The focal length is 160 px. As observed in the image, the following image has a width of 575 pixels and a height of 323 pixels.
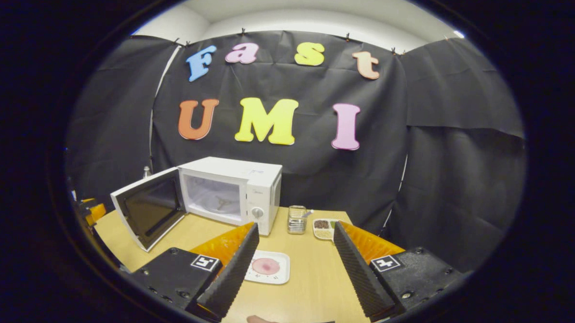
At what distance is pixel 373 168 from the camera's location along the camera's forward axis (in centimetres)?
85.0

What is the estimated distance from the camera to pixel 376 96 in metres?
0.750

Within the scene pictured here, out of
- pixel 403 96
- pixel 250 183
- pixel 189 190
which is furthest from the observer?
pixel 403 96

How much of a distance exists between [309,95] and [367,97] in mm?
349

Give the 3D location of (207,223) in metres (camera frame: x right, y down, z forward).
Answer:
(-0.343, 0.298, 0.545)

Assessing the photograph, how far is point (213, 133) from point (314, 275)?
93.9cm

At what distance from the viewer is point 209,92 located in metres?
0.811

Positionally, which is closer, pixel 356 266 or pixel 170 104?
pixel 356 266

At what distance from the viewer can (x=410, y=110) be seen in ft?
2.341

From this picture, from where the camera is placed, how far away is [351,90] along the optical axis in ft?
2.575

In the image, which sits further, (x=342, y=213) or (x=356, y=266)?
(x=342, y=213)

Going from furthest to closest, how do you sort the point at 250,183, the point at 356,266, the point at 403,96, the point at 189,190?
the point at 403,96 > the point at 189,190 > the point at 250,183 > the point at 356,266

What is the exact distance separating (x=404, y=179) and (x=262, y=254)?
0.945 meters

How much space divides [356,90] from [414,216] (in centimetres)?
93.6

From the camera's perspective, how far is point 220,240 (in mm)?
100

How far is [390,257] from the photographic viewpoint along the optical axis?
0.061 metres

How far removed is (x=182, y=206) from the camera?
1.806ft

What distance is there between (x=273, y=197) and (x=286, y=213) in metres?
0.234

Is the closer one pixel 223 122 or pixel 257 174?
pixel 257 174

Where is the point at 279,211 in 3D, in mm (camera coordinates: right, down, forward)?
(-41, 290, 759)

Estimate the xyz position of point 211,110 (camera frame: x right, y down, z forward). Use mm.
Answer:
(-470, -360, 829)

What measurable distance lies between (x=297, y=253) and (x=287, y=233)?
0.420 feet

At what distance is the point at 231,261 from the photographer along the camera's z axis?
0.075 m
